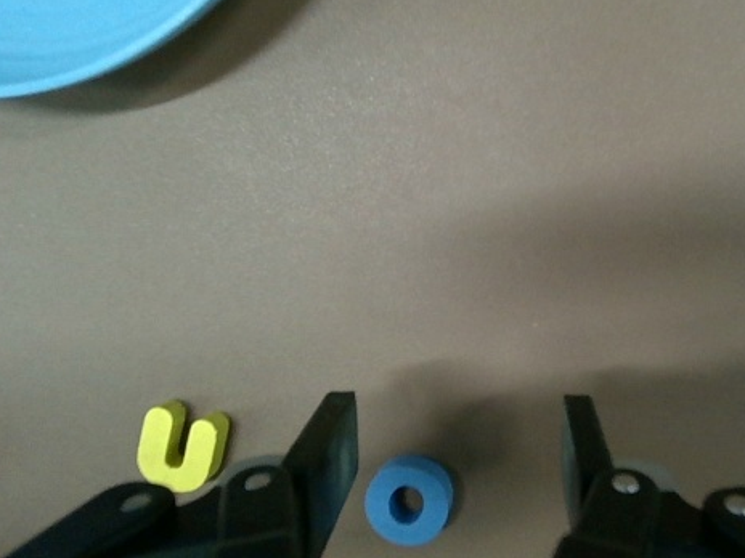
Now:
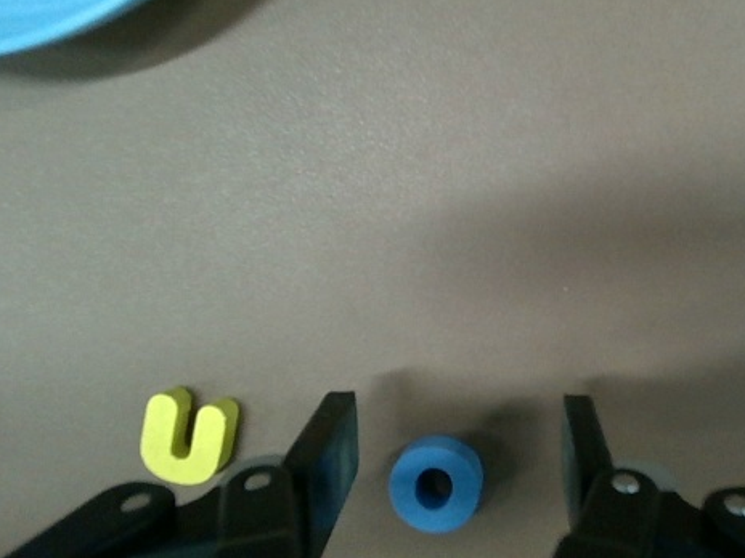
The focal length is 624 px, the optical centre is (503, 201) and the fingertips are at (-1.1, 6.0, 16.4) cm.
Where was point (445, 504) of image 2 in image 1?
[417, 519]
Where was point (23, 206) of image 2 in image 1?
[36, 227]
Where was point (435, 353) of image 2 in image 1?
[434, 359]
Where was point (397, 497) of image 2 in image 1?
[372, 512]
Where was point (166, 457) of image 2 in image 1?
[160, 466]
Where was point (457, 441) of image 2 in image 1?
[429, 460]
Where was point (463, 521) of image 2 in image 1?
[433, 536]
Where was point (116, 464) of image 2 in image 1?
[114, 469]
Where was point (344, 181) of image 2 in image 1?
[335, 217]
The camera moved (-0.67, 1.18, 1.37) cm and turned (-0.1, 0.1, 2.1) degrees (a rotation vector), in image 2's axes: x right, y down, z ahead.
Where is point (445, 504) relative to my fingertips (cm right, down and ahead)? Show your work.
Same point in image 1: (417, 519)
Lens distortion: small, but there's too little parallax to triangulate reliably
Depth ~ 16.9 cm
Right of the camera = (x - centre x) * depth / focal length = (445 - 503) * 16.9 / 624 = -1.6 cm
Down from the camera = (y - centre y) * depth / focal length = (504 - 201) * 16.9 / 624 = 8.2 cm
Offset = (right, down, depth) - fingertips = (-1.6, 8.2, 16.9) - (-1.1, 6.0, 16.4) = (-0.5, 2.2, 0.5) cm
Between the fingers? no
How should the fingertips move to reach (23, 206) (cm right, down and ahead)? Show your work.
Same point in image 1: (36, 227)
Lens distortion: small
With the camera's turn undone = (36, 227) rotated by (0.1, -0.1, -2.1) degrees = (36, 243)
Disparity in y = 243 - 206 = 37 px
Pixels from centre = 243 - 201 = 42 px
Depth = (focal length * move down - pixels from centre * move ahead) / disparity = (624 * 1.18 - 42 * 1.37) / 37 = (736.32 - 57.54) / 37 = 678.78 / 37 = 18.3 cm
Right of the camera ~ -14.3 cm
Down from the camera ~ 0.1 cm
Offset = (right, down, depth) - fingertips = (-14.3, 0.1, 18.3) - (-1.1, 6.0, 16.4) = (-13.2, -5.9, 1.9) cm
Between the fingers? no
